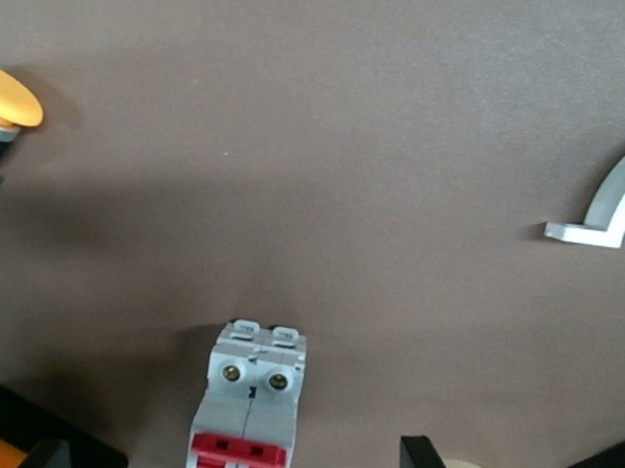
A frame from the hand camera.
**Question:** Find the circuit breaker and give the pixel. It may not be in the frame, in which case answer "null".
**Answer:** (x=245, y=432)

